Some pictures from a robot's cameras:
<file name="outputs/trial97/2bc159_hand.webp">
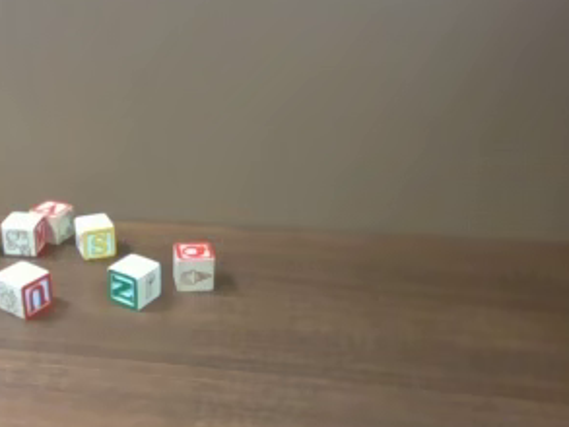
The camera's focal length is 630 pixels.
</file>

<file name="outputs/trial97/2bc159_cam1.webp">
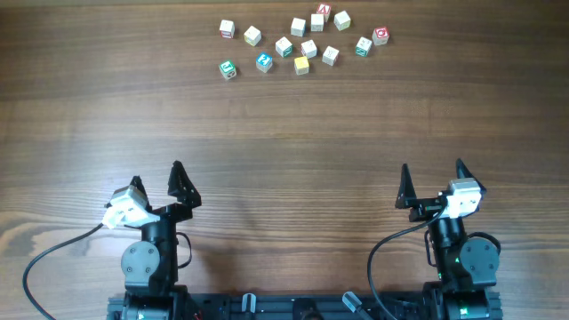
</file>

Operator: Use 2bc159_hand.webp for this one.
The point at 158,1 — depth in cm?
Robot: about 55 cm
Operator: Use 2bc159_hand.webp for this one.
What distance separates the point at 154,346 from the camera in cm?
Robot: about 43 cm
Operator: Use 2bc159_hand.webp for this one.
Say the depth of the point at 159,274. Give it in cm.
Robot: about 48 cm
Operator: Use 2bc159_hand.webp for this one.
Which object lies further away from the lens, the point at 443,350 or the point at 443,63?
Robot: the point at 443,63
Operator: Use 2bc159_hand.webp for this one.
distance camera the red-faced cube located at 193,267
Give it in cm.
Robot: about 50 cm
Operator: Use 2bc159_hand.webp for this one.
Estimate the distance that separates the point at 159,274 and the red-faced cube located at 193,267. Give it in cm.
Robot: about 3 cm
